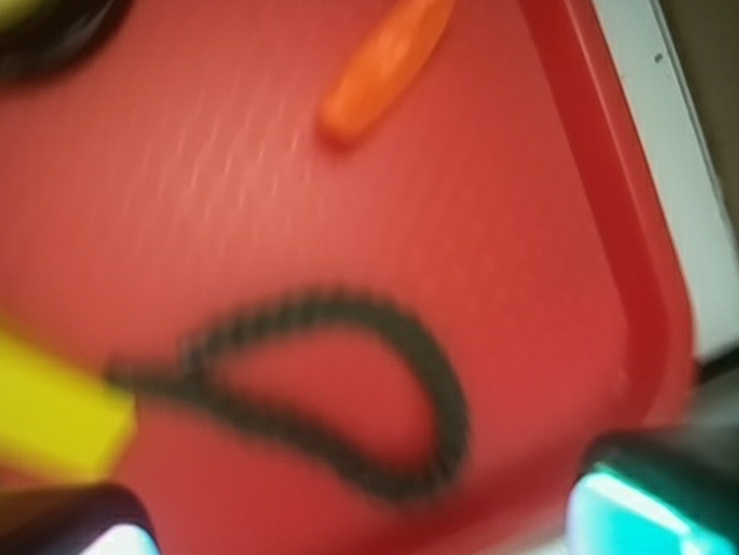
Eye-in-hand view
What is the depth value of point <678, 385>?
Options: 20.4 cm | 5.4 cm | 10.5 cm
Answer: 20.4 cm
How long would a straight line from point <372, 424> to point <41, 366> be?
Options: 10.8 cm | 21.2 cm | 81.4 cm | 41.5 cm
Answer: 10.8 cm
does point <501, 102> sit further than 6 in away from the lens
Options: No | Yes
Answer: Yes
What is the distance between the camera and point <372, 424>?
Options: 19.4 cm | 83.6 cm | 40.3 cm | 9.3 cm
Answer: 19.4 cm
